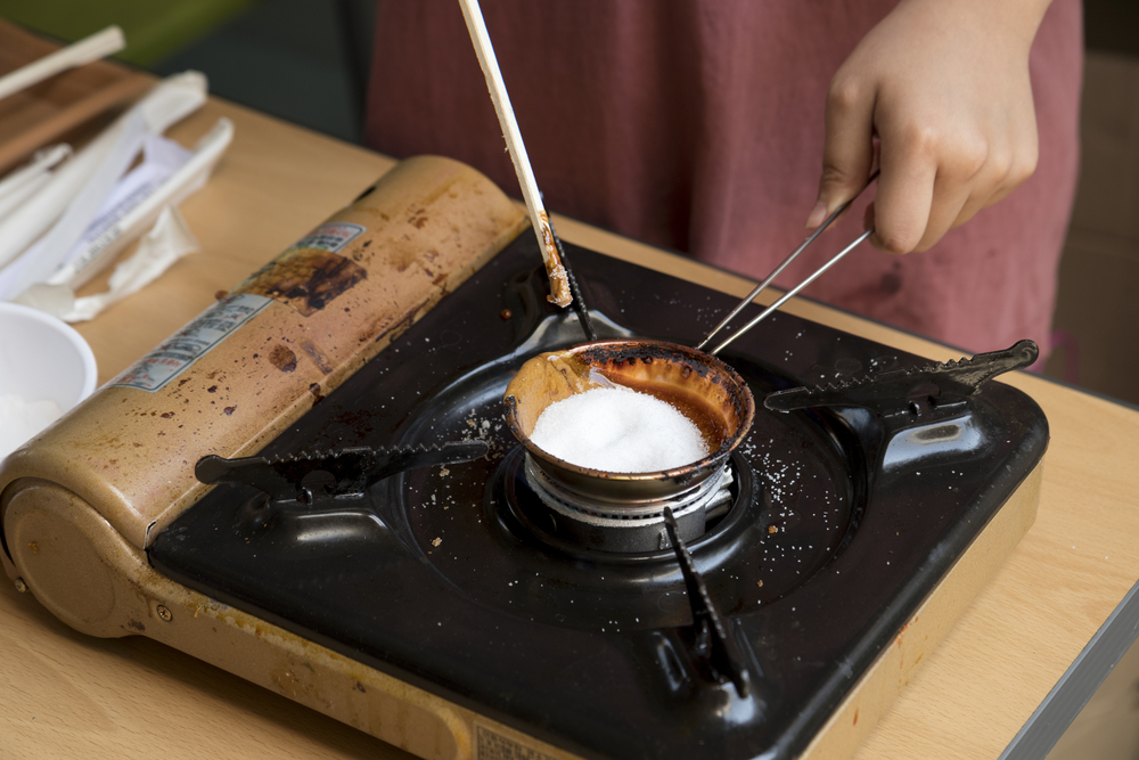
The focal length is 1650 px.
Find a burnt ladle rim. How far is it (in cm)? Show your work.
Position in the image: (660, 473)
Opposite edges: (507, 423), (753, 407)
Apparent span = sqrt((753 - 507)**2 + (423 - 407)**2) = 247 px
Physical span ~ 9.2 cm
Depth = focal length * physical span / apparent span = 1650 * 9.2 / 247 = 61.5 cm
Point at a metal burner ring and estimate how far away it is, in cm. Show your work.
Position in the image: (628, 512)
Opposite edges: (550, 512), (728, 500)
Apparent span = sqrt((728 - 550)**2 + (512 - 500)**2) = 178 px
Physical span ~ 6.7 cm
Depth = focal length * physical span / apparent span = 1650 * 6.7 / 178 = 62.1 cm
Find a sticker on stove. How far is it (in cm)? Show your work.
Position in the image: (191, 342)
Opposite edges: (119, 386), (262, 295)
Apparent span = sqrt((262 - 119)**2 + (386 - 295)**2) = 169 px
Physical span ~ 7.2 cm
Depth = focal length * physical span / apparent span = 1650 * 7.2 / 169 = 70.3 cm
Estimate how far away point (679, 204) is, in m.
0.966
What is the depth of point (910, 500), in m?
0.630
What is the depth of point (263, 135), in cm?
98.1
